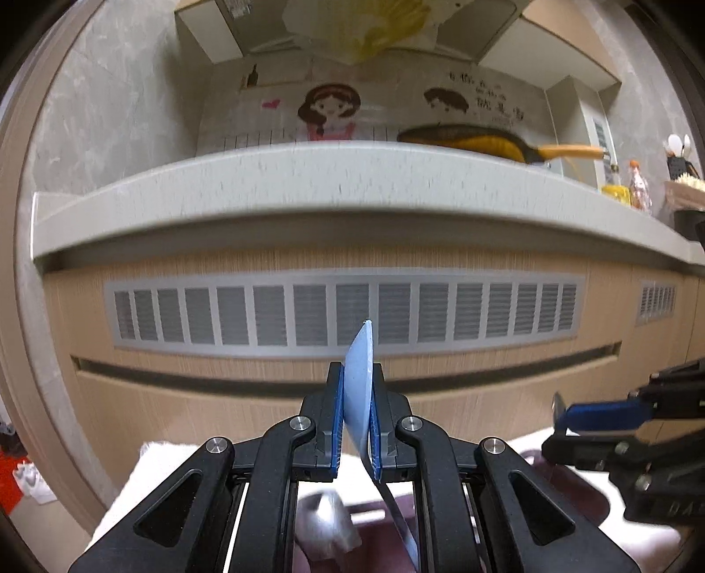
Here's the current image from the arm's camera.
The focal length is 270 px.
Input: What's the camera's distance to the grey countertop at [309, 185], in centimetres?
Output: 19.9
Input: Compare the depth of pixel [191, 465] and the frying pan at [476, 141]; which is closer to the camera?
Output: pixel [191, 465]
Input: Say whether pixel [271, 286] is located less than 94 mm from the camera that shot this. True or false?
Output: false
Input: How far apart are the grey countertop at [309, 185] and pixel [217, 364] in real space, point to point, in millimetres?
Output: 194
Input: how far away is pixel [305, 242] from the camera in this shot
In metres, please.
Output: 0.231
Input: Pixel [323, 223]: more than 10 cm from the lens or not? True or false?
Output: true
